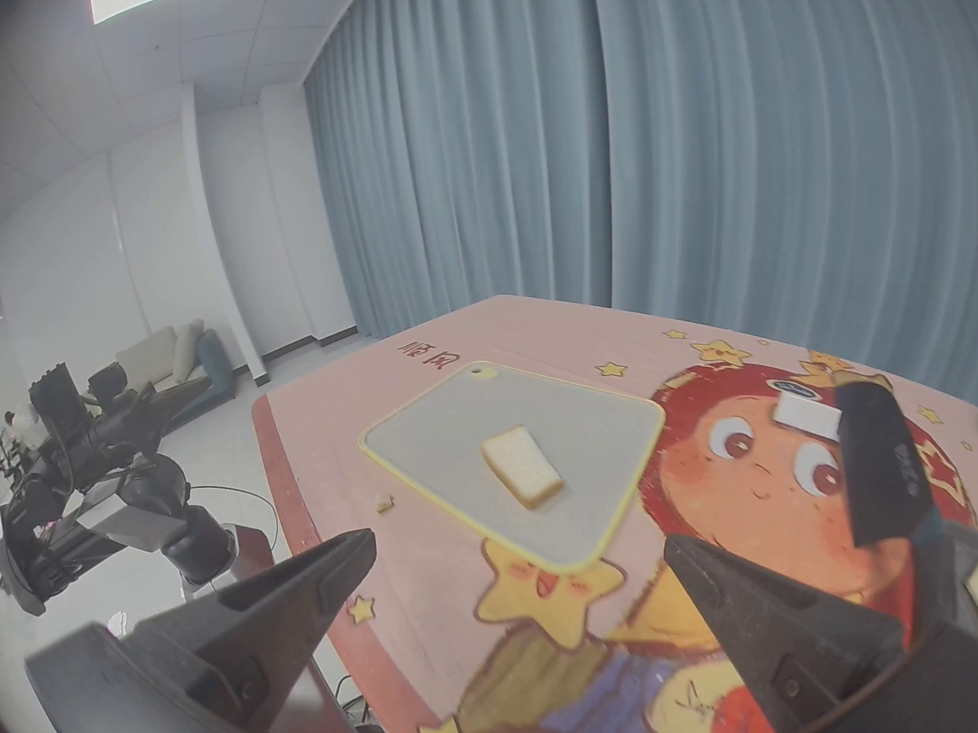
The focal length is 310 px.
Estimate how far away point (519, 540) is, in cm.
18.4
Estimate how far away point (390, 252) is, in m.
2.017
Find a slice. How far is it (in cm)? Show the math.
Pixel: (512, 453)
Opposite edges: (501, 481), (542, 452)
Apparent size = sqrt((542 - 501)^2 + (481 - 452)^2) = 50 px
Real size ≈ 3.8 cm
Distance from the camera = focal length * real size / apparent size = 310 * 3.8 / 50 = 23.6 cm
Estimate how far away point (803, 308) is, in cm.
66.4
